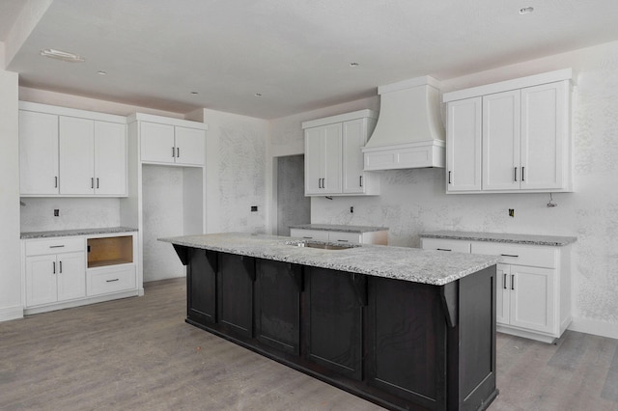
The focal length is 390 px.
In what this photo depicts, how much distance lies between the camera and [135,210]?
17.0 feet

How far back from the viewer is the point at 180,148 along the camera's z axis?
18.3 feet

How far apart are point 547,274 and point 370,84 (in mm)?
2791

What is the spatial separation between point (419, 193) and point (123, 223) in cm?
407

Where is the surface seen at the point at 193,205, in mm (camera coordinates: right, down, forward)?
(-1800, -8, 6082)

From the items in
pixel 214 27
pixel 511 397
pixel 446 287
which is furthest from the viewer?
pixel 214 27

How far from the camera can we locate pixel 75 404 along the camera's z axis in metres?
2.37

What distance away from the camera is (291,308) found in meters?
2.86

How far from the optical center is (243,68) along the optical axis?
13.5 ft

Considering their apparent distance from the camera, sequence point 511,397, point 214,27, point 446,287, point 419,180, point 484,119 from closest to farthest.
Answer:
point 446,287, point 511,397, point 214,27, point 484,119, point 419,180

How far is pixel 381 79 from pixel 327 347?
10.3ft

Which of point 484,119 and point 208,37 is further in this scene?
point 484,119

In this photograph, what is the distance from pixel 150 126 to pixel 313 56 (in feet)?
8.69

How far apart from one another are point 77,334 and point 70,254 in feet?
4.16

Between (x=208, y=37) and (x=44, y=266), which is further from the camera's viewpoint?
(x=44, y=266)

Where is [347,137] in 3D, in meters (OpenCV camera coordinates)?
(0.51, -0.91, 5.22)

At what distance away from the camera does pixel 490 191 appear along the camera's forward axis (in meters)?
3.90

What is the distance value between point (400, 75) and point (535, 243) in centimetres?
225

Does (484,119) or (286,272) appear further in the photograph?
(484,119)

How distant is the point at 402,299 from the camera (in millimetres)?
2264

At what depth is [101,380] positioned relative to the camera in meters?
2.69

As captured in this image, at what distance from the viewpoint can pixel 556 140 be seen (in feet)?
11.5

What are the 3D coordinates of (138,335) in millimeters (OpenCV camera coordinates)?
(-1571, 1197, 3594)
